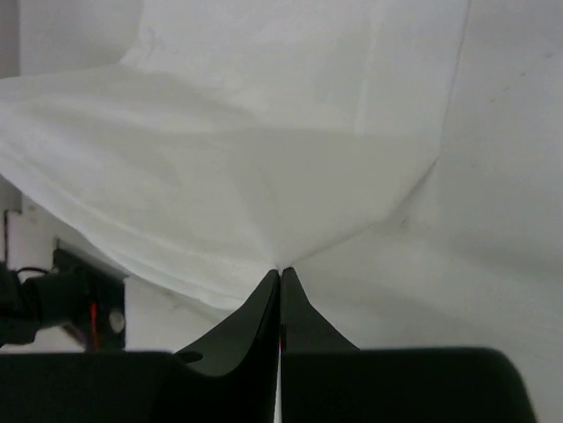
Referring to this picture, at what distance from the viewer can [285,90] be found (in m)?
0.285

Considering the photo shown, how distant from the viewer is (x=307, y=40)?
0.270 meters

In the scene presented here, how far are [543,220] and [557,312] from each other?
1.71 inches

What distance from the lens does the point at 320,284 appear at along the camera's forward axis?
10.83 inches

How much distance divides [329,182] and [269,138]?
6.2 centimetres

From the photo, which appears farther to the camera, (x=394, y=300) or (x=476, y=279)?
(x=394, y=300)

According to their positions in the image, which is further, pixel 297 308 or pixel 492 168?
pixel 492 168

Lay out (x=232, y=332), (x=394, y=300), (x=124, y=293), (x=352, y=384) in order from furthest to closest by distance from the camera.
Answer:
(x=124, y=293), (x=394, y=300), (x=232, y=332), (x=352, y=384)

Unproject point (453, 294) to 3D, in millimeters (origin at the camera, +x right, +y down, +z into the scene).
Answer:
(93, 45, 216)

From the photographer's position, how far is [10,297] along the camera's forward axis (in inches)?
16.11

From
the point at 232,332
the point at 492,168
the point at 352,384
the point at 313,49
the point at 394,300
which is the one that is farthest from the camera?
the point at 313,49

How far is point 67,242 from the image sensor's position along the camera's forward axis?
0.543m

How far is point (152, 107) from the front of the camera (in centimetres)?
32.9

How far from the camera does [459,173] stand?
211mm

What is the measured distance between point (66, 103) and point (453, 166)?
0.290 m

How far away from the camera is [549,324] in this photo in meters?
0.186

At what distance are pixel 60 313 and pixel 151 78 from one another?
0.923ft

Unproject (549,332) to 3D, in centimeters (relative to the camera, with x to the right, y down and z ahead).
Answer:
(12.8, 5.8, 18.7)

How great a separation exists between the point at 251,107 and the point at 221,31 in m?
0.070

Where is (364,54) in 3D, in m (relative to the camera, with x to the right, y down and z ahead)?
(0.050, -0.093, 0.244)

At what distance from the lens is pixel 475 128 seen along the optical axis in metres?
0.205

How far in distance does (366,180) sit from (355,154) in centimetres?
1.9

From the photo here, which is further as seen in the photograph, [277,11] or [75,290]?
[75,290]
